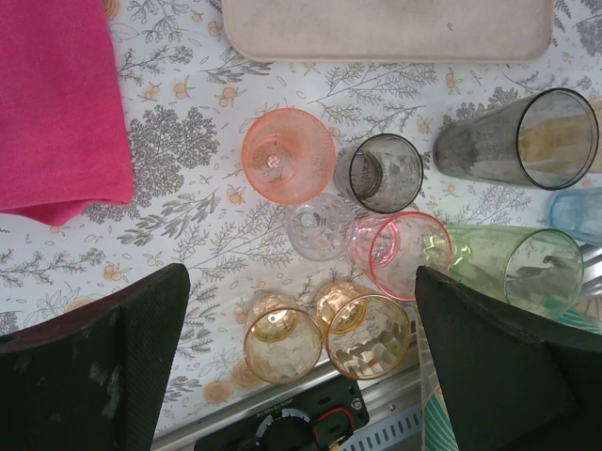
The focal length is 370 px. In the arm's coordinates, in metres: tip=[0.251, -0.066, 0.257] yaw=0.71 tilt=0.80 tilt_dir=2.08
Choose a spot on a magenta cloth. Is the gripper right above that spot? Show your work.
Magenta cloth: at (66, 160)
Going straight down, the gripper lands at: (254, 223)
Offset right in the picture ≈ -0.166 m
Offset up in the picture ≈ 0.061 m
Picture right, in the arm's axes = (cos(yaw), sin(yaw)) = (cos(0.71), sin(0.71)) = (0.758, 0.652)
Picture up, in the arm's axes = (-sin(yaw), cos(yaw)) = (-0.652, 0.758)
Move = offset right × picture right + offset up × picture up = -0.166 × (0.758, 0.652) + 0.061 × (-0.652, 0.758) = (-0.166, -0.062) m
New position = tip + move = (0.251, -0.066) + (-0.166, -0.062) = (0.085, -0.128) m
Distance to move = √((-0.166)² + (-0.062)²) = 0.177 m
Lined up (within 0.02 m)? 0.177 ≥ 0.02, so no
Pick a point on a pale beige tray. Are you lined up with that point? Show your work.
Pale beige tray: at (268, 30)
Going straight down, the gripper lands at: (254, 223)
Offset right in the picture ≈ 0.015 m
Offset up in the picture ≈ 0.197 m
Picture right, in the arm's axes = (cos(yaw), sin(yaw)) = (cos(0.71), sin(0.71)) = (0.758, 0.652)
Picture up, in the arm's axes = (-sin(yaw), cos(yaw)) = (-0.652, 0.758)
Move = offset right × picture right + offset up × picture up = 0.015 × (0.758, 0.652) + 0.197 × (-0.652, 0.758) = (-0.117, 0.159) m
New position = tip + move = (0.251, -0.066) + (-0.117, 0.159) = (0.134, 0.093) m
Distance to move = √((-0.117)² + 0.159²) = 0.197 m
Lined up (within 0.02 m)? 0.197 ≥ 0.02, so no
